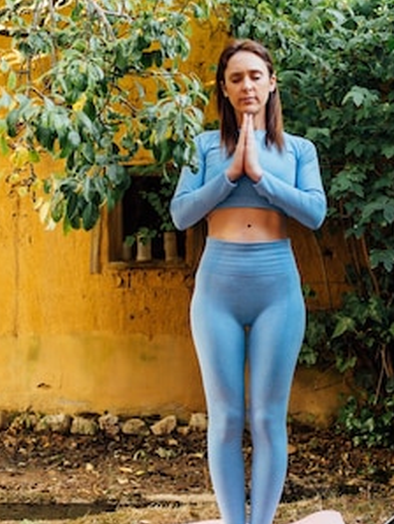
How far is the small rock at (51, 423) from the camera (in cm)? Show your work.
Edge pixels: (37, 420), (71, 425)
True size ≈ 22.0 cm
Size in the image = √((71 - 37)² + (425 - 420)²) = 34 px
Focal length ≈ 990 px
Distance from the camera = focal length · true size / size in the image = 990 · 22.0 / 34 = 640.6 cm
